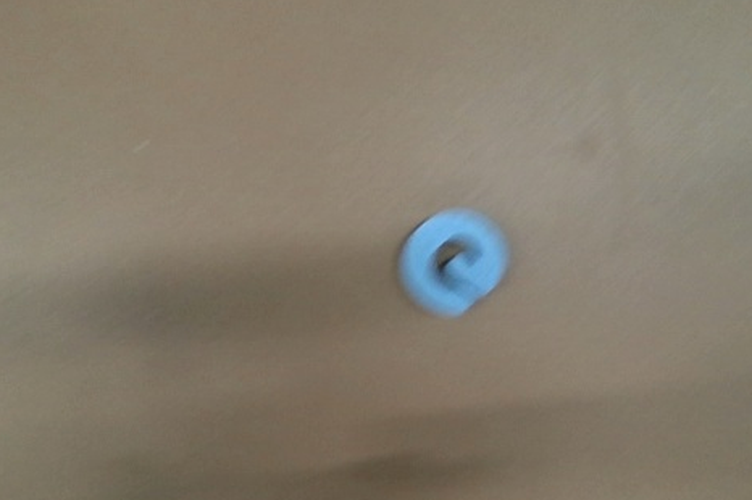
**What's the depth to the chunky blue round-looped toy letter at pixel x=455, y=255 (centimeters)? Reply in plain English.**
In camera coordinates, the chunky blue round-looped toy letter at pixel x=455, y=255 has a depth of 20.8 centimeters.

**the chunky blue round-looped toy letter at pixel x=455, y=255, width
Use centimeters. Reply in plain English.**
To grasp the chunky blue round-looped toy letter at pixel x=455, y=255, the gripper must open about 3.7 centimeters.

